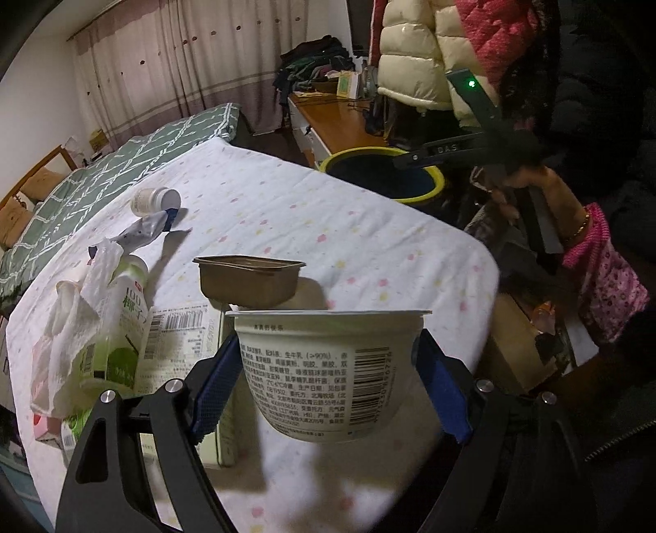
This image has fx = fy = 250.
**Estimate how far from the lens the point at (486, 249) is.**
22.6 cm

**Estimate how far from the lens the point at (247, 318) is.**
8.7 cm

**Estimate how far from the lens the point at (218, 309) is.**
16.3 cm

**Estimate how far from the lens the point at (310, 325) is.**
7.5 cm

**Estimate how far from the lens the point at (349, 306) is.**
19.4 cm

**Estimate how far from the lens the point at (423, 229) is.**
24.8 cm

